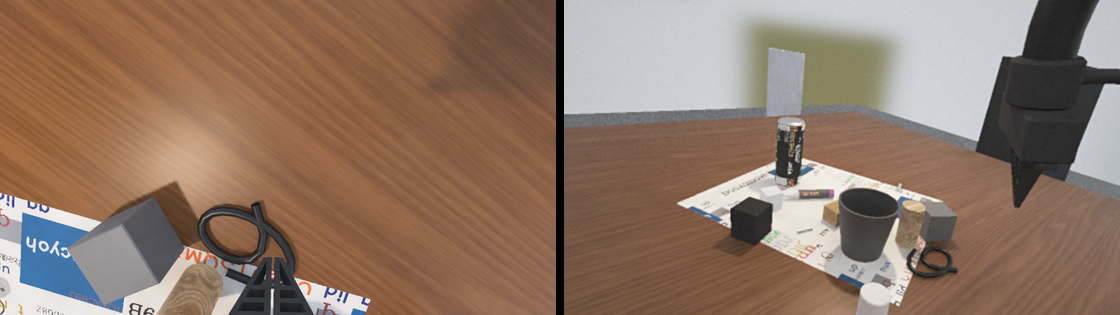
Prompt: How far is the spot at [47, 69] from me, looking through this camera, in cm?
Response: Approx. 26.6 centimeters.

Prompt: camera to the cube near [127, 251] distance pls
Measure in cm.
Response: Approx. 24.2 centimeters.

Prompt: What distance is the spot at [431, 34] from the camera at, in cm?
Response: Approx. 22.9 centimeters.

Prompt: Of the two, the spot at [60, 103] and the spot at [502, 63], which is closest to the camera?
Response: The spot at [502, 63].

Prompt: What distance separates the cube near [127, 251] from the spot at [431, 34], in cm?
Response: Approx. 24.1 centimeters.

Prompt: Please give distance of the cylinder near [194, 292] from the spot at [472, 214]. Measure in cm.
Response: Approx. 20.5 centimeters.

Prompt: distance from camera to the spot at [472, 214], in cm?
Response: Approx. 25.6 centimeters.

